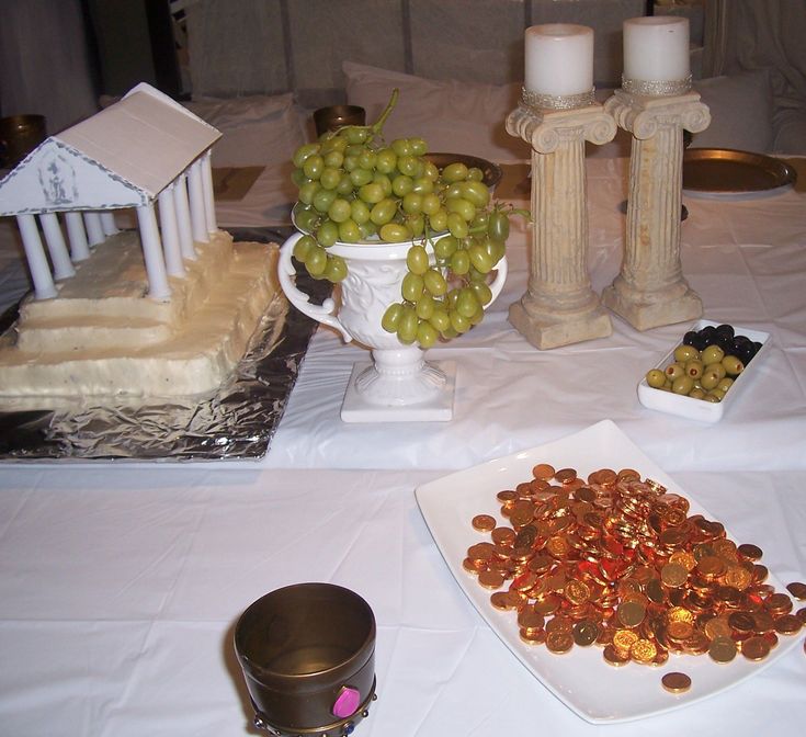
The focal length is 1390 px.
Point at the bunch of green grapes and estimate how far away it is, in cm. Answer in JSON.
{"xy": [400, 213], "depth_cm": 121.5}
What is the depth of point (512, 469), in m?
1.219
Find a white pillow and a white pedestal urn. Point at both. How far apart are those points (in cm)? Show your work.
White pillow: pixel (439, 112), depth ≈ 240.4 cm
White pedestal urn: pixel (361, 324), depth ≈ 126.3 cm
Gap in the image plane ≈ 41.6 cm
Depth gap = 240.4 − 126.3 = 114.1 cm
Total distance = √(gap in the image plane² + depth gap²) = √(41.6² + 114.1²) = 121.4 cm
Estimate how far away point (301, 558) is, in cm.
116.0
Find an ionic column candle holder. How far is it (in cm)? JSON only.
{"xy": [655, 176], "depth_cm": 136.6}
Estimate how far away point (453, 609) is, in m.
1.100
